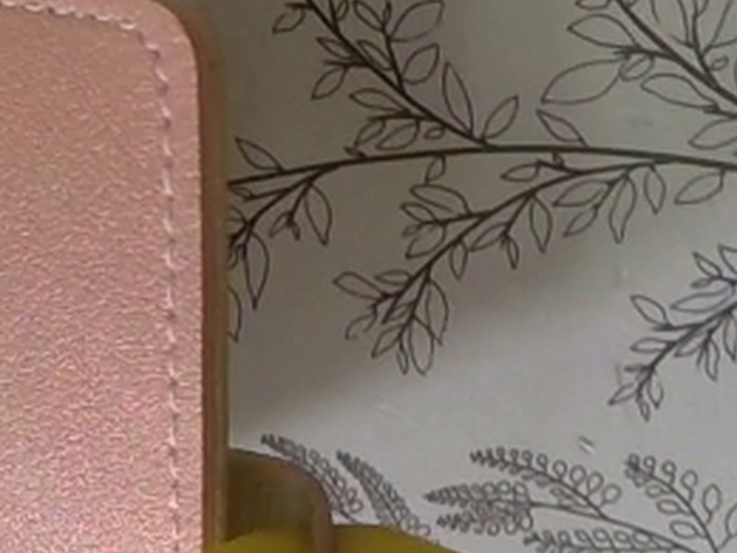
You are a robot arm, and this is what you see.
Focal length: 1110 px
Question: I want to know how far the spot at (355,466) is from the camera. Answer in cm.
Answer: 14.0 cm

Question: Give me the direct distance from the spot at (596,123) to the spot at (520,112). Answer in cm.
Answer: 0.9 cm

Question: Say the depth of the spot at (245,188). Answer in cm.
Answer: 12.9 cm

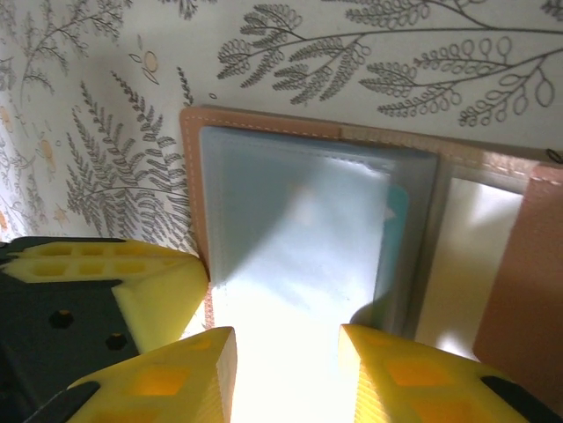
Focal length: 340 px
Question: I want to know how far the spot at (193,199) is from the camera. Answer in cm.
Answer: 13.5 cm

Question: Give me the direct distance from the spot at (262,328) to the spot at (504,141). Answer in cm.
Answer: 9.0 cm

Question: Say the depth of the spot at (262,328). Answer in cm.
Answer: 11.8 cm

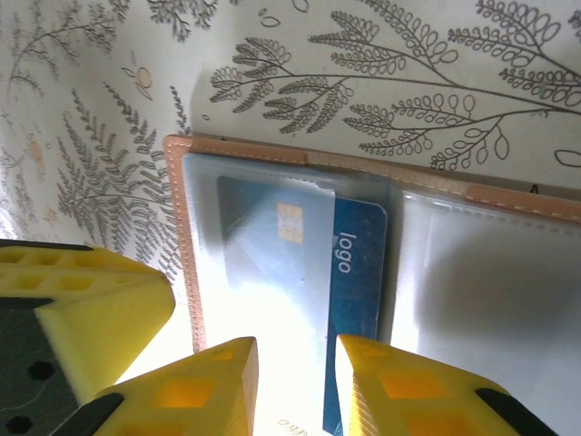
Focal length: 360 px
Question: I want to know how far the spot at (432,254) is from the camera. Answer in cm.
Answer: 8.8 cm

Question: Give me the direct distance from the spot at (550,115) to the spot at (398,361). Answer in cm.
Answer: 5.7 cm

Question: Say the depth of the spot at (58,289). Answer in cm.
Answer: 10.2 cm

